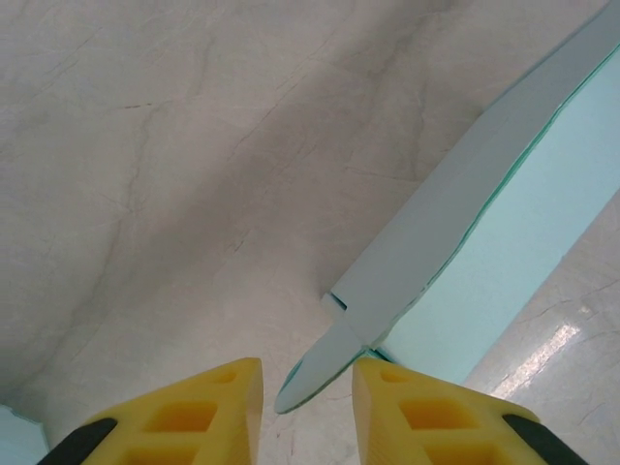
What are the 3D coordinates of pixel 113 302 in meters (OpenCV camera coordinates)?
(-0.115, 0.042, 0.228)

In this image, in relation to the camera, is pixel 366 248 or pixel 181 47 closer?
pixel 366 248

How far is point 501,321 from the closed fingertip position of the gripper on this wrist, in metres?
0.062

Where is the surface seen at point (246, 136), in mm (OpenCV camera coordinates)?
(-36, -61, 238)

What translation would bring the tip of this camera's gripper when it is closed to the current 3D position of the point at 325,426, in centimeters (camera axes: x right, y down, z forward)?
(1.1, 7.4, 12.1)

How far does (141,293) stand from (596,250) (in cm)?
27.0

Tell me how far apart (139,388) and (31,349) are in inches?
2.83

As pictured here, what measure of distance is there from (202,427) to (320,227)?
16.4cm

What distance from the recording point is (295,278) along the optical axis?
0.740ft

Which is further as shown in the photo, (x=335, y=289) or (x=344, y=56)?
(x=344, y=56)

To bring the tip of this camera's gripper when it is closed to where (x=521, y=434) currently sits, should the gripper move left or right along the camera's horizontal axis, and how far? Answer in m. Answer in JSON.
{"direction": "right", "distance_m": 0.033}

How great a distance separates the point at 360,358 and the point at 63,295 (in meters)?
0.215

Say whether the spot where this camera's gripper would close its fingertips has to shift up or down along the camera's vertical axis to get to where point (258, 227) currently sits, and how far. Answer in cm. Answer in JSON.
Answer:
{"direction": "up", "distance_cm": 3.9}

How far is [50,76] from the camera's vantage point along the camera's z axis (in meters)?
0.249

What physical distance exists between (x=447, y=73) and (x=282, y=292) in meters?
0.170

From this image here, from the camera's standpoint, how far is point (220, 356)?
0.222 metres

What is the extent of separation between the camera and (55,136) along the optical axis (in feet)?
0.800

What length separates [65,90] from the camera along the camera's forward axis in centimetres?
24.8

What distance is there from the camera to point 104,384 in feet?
0.730

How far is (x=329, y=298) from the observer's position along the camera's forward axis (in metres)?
0.217

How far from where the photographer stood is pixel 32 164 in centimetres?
24.2

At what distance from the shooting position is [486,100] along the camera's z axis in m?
0.234

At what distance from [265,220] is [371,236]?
0.064 meters

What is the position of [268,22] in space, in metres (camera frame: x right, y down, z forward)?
(-0.023, -0.138, 0.247)

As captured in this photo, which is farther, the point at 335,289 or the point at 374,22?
the point at 374,22
